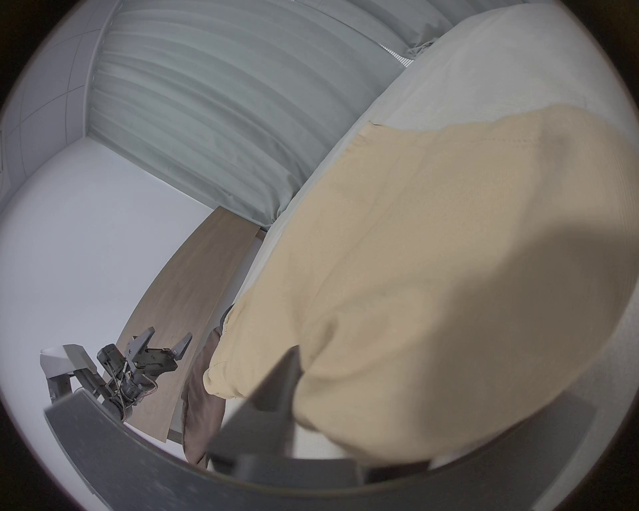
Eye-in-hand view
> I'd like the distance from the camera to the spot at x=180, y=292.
It's roughly 78.6 centimeters from the lens.
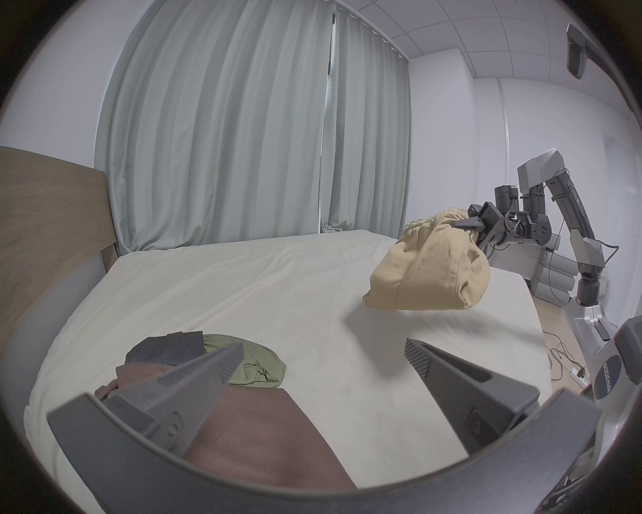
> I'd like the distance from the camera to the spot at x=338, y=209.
It's roughly 151.9 centimeters from the lens.
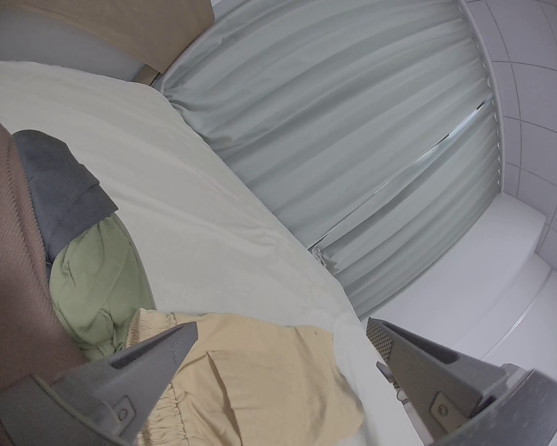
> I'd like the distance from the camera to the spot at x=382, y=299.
It's roughly 178.7 centimeters from the lens.
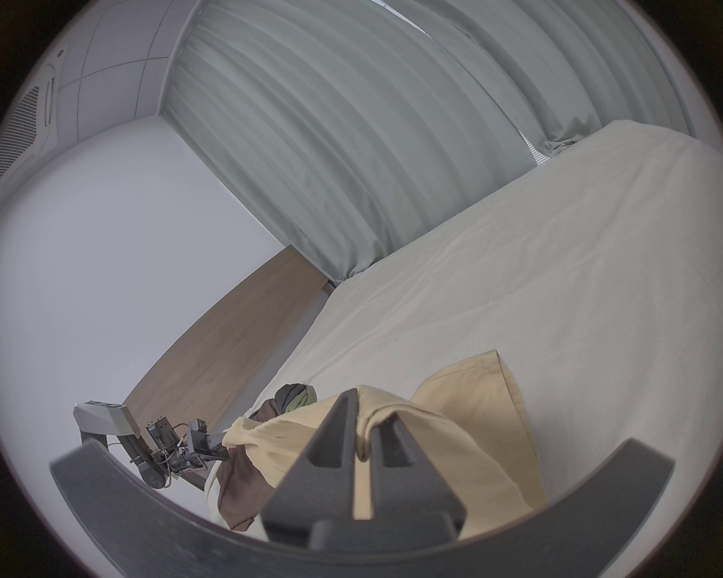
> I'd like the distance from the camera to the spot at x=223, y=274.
It's roughly 102.3 centimeters from the lens.
